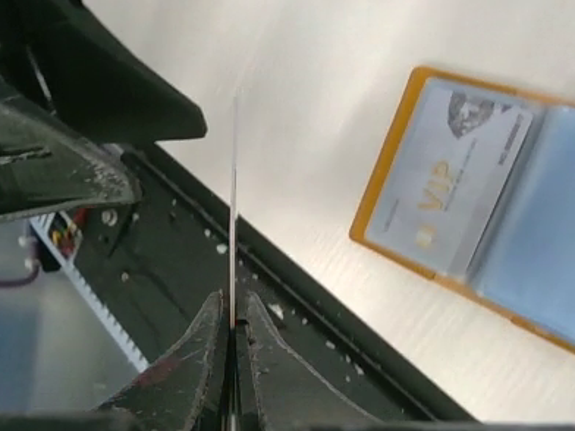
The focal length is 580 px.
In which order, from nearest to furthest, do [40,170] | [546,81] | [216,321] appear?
[216,321], [40,170], [546,81]

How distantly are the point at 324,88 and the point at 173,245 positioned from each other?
0.16 m

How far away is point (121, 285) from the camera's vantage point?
45.5 centimetres

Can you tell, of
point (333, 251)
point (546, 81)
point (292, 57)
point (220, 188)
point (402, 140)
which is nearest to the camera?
point (546, 81)

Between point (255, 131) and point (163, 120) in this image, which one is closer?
point (163, 120)

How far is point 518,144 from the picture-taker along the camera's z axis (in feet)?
0.92

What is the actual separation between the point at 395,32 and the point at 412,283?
0.469ft

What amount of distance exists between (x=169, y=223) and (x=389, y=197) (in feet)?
0.61

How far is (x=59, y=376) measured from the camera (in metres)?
0.50

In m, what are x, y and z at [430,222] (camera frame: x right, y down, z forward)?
(0.073, 0.003, 0.301)

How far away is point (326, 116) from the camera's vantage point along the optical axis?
358 mm

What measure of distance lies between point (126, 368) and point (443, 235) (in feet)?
0.91

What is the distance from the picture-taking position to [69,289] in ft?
1.65

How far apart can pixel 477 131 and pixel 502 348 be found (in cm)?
10.7

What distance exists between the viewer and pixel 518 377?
276 mm

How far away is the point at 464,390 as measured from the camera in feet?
0.96

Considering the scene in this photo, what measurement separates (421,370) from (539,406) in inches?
2.29

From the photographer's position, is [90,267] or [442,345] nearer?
[442,345]

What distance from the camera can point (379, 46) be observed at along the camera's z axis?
340mm

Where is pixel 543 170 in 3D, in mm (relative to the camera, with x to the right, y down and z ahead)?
(116, -20, 269)

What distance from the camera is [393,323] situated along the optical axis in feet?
1.04

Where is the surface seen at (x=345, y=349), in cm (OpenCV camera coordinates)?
(3.3, 7.8, 33.5)

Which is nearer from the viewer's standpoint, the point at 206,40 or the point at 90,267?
the point at 206,40
